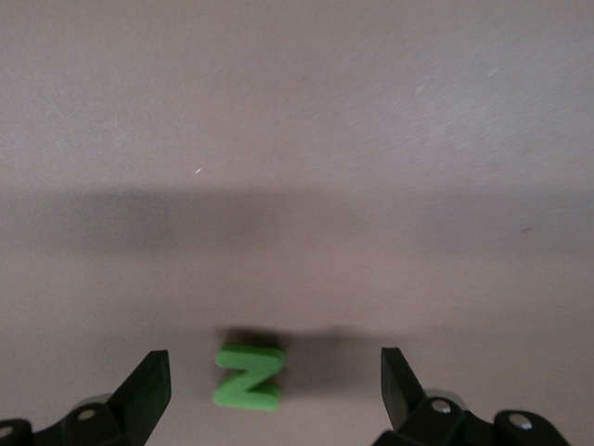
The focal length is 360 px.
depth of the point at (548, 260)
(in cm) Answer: 16.9 cm
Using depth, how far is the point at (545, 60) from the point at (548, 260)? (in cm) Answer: 9.1 cm
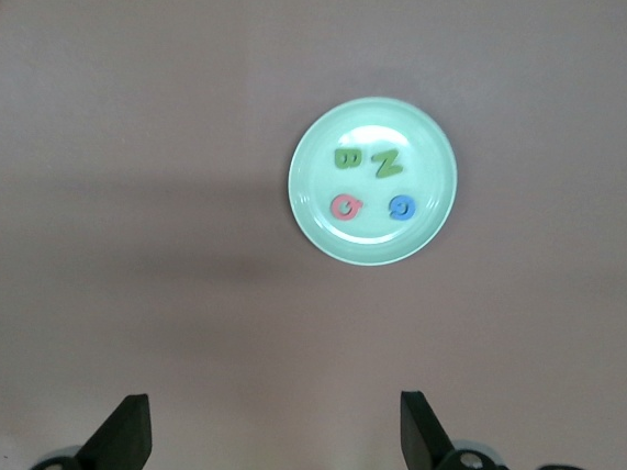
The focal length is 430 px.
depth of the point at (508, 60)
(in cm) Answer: 49.3 cm
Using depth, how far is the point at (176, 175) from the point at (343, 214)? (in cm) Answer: 21.6 cm
